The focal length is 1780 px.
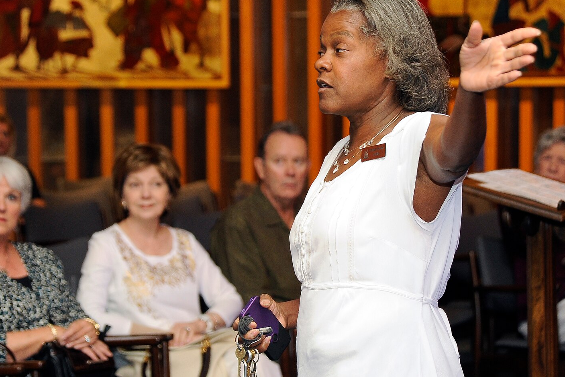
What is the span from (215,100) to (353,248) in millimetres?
10616

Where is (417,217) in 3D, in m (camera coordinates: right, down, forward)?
(0.22, 0.05, 2.88)

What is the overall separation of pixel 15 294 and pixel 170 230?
1415mm

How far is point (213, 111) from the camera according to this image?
13.5 meters

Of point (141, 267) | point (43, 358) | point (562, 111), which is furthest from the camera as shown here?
point (562, 111)

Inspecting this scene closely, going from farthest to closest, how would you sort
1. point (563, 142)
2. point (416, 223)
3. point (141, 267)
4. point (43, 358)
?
point (563, 142) > point (141, 267) > point (43, 358) > point (416, 223)

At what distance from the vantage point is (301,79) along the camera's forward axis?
1341 cm

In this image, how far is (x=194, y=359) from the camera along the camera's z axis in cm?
625

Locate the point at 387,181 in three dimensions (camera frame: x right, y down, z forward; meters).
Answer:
(0.17, -0.01, 2.91)

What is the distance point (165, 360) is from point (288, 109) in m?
7.42

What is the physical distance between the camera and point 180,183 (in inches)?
273

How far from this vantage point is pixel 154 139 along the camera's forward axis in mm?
13882

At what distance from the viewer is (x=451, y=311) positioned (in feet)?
29.5

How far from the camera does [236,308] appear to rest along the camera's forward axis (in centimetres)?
693

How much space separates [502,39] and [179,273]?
14.6 ft

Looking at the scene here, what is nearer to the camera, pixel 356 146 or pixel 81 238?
pixel 356 146

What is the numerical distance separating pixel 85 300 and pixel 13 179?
1.80ft

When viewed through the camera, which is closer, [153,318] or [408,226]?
[408,226]

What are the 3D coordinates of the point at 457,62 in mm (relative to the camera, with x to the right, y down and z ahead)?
(1204, -871, 12237)

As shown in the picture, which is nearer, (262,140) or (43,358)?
(43,358)

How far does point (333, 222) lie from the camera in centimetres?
300

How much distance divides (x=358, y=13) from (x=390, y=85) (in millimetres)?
141

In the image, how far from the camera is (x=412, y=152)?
2.84m
